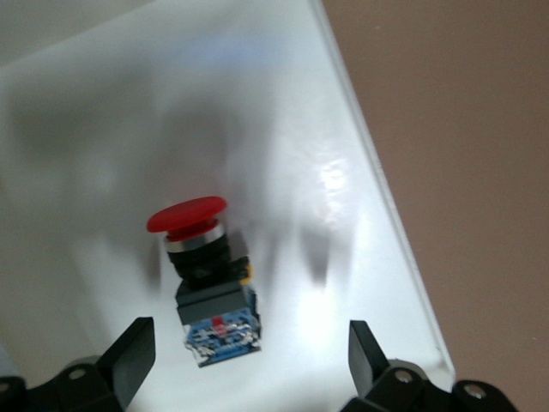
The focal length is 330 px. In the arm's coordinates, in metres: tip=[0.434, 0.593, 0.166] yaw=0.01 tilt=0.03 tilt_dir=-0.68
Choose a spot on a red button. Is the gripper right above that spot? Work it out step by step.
Red button: at (203, 267)
Going straight down, the gripper lands at: (255, 320)
Gap right in the picture ≈ -0.024 m
Gap up in the picture ≈ 0.030 m
Picture right, in the arm's axes = (cos(yaw), sin(yaw)) = (cos(0.01), sin(0.01)) = (1.000, 0.010)
Picture up, in the arm's axes = (-sin(yaw), cos(yaw)) = (-0.010, 1.000)
Move = gap right × picture right + gap up × picture up = -0.024 × (1.000, 0.010) + 0.030 × (-0.010, 1.000) = (-0.024, 0.030) m
Target = tip + move = (0.434, 0.593) + (-0.024, 0.030) = (0.410, 0.623) m
Distance to move = √((-0.024)² + 0.030²) = 0.038 m
Lined up (within 0.02 m)? 0.038 ≥ 0.02, so no
